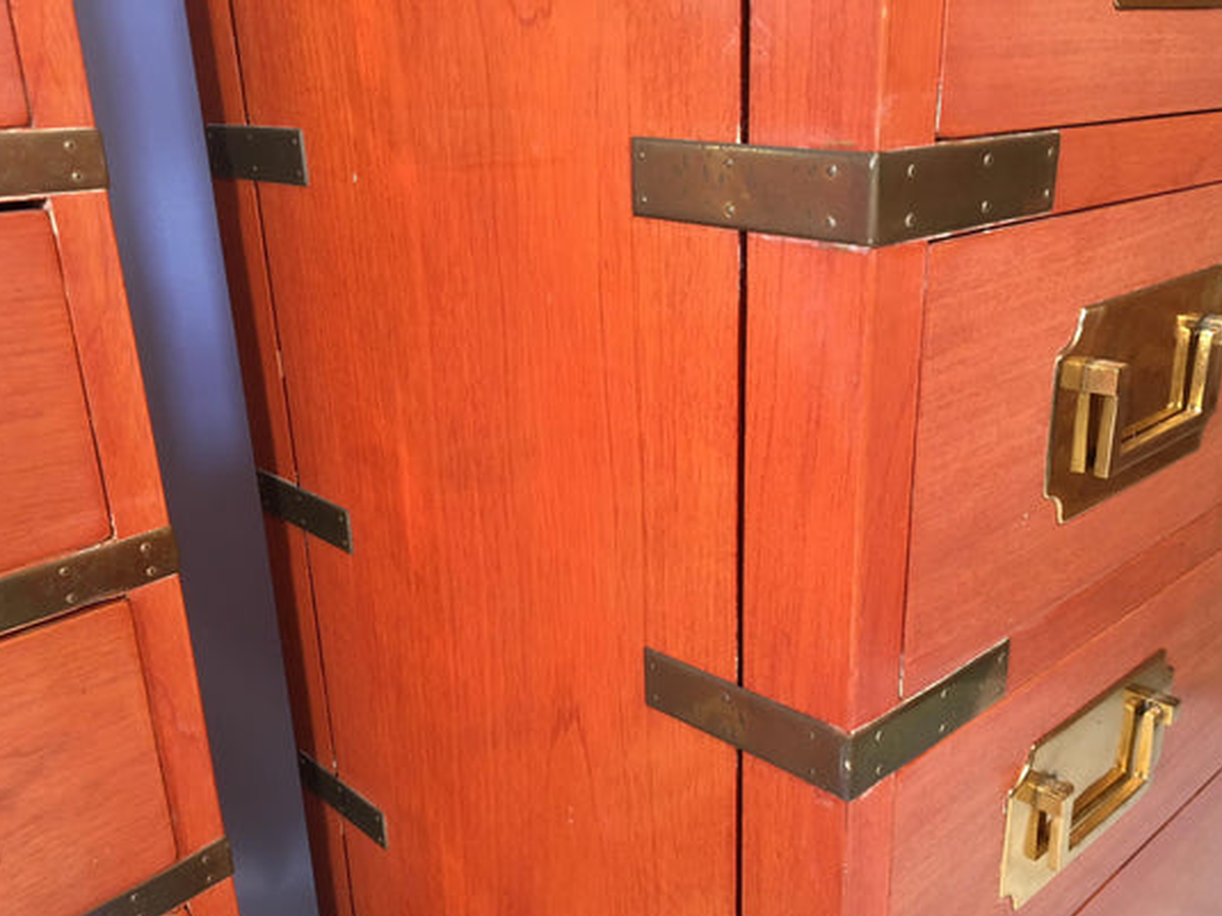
Find how much deeper the recessed brass drawer pull near (x=1136, y=387) is than the brass hardware near (x=848, y=188) in this image. Report lengths in cm.
=> 10.2 cm.
Find how much deeper the spot at (x=259, y=690) is than the brass drawer handle near (x=1086, y=777) in this image. Report lengths in cm.
=> 18.5 cm.
Find how much deeper the spot at (x=183, y=275) is than the spot at (x=480, y=28) in this image. Report lengths in cm.
=> 18.8 cm.
Find the distance between the spot at (x=46, y=266) and the camera. Report lengths in cm.
=> 55.0 cm.
